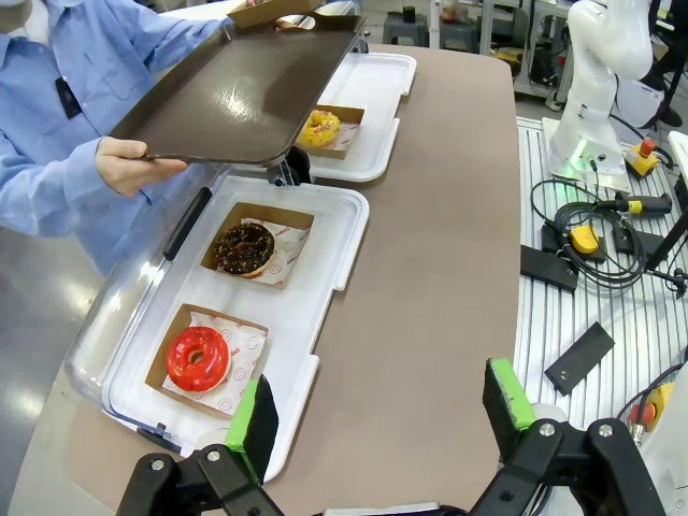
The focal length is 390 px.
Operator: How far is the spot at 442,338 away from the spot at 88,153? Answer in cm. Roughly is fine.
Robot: They're about 51 cm apart.
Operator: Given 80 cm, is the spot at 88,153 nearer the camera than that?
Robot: Yes.
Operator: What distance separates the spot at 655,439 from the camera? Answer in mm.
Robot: Roughly 454 mm from the viewpoint.
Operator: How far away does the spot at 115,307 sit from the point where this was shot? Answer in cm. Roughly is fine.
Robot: Looks like 35 cm.
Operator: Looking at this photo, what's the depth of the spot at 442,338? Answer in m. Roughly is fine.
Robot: The depth is 0.50 m.
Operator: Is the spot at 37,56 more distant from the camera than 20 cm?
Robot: Yes.
